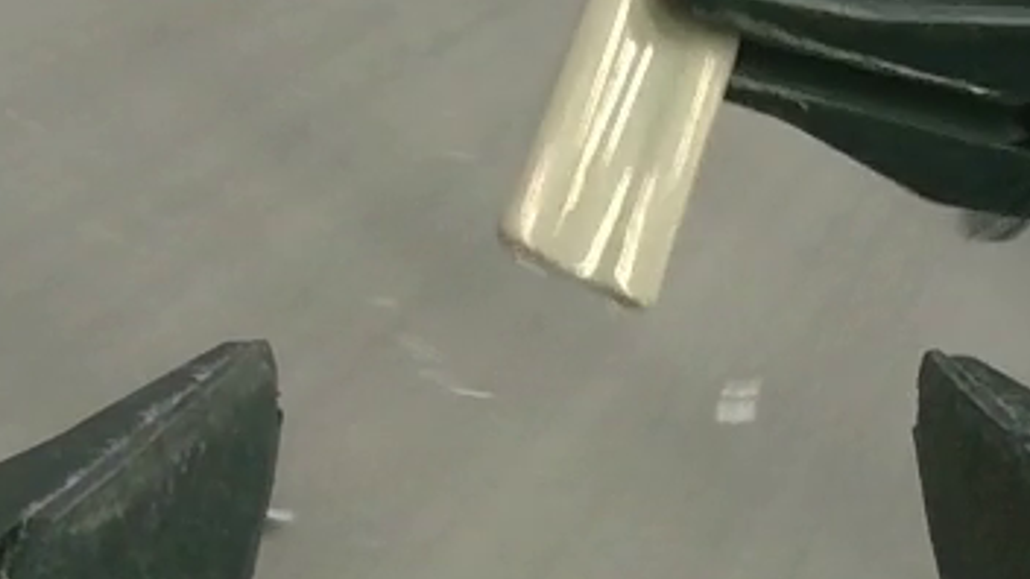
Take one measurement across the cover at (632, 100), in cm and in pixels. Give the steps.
True size ≈ 2.2 cm
Edges: (559, 72), (709, 130)
Size in pixels = √((709 - 559)² + (130 - 72)²) = 161 px
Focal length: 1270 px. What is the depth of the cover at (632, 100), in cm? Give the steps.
Distance = focal length · true size / size in pixels = 1270 · 2.2 / 161 = 17.4 cm
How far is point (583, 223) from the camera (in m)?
0.17
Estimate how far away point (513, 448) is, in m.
0.50
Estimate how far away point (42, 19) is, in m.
0.52
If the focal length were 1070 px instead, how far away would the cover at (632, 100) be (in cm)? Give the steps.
Distance = focal length · true size / size in pixels = 1070 · 2.2 / 161 = 14.6 cm
